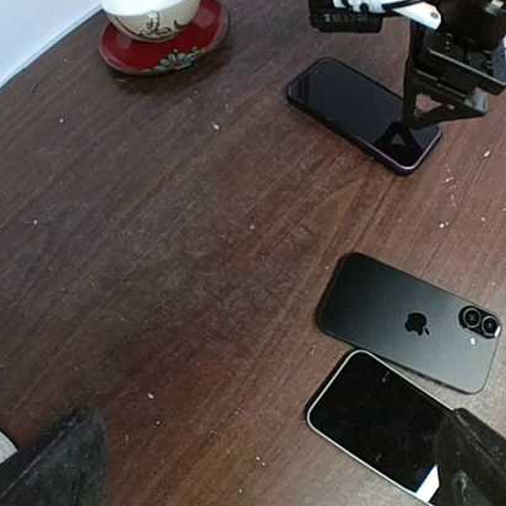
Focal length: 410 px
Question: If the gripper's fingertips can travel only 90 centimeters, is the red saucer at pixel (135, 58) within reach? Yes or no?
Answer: Yes

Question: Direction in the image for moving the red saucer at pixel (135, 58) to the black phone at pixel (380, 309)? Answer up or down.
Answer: Down

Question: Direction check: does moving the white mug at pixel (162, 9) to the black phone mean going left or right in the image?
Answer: Right

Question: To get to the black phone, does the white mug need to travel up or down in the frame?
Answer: Down

